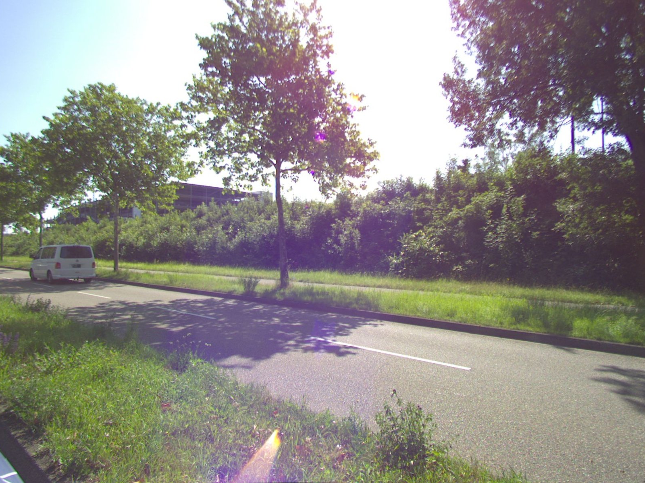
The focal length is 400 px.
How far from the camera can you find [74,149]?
21.3 metres

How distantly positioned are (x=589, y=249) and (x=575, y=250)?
2.08 feet

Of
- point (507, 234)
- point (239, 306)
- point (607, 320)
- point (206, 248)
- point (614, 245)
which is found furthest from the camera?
point (206, 248)

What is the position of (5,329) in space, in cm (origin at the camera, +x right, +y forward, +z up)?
(-461, 555, -124)

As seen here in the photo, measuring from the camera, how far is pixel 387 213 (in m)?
27.5

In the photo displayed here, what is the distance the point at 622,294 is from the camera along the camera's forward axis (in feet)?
52.2

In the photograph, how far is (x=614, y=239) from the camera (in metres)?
16.3

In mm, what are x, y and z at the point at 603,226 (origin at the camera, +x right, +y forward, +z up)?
(11097, 16779, 582)

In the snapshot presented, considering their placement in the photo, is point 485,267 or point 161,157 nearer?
point 485,267

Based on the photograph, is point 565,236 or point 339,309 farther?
point 565,236

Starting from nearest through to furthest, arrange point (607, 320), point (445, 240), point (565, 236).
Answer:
point (607, 320), point (565, 236), point (445, 240)

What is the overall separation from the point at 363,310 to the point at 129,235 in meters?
45.8

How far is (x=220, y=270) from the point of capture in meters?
30.1

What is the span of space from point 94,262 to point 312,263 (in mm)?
14053

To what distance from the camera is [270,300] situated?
12547 mm

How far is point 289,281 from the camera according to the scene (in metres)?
14.5

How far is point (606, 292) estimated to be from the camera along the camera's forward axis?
1657 centimetres

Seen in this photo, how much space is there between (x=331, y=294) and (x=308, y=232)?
16.3 m

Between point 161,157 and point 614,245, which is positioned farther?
point 161,157

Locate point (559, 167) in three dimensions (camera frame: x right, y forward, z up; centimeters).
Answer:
(1326, 2359, 408)

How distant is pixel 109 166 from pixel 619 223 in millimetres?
26314

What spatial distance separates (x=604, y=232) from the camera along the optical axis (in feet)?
59.6

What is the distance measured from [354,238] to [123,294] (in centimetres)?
1519
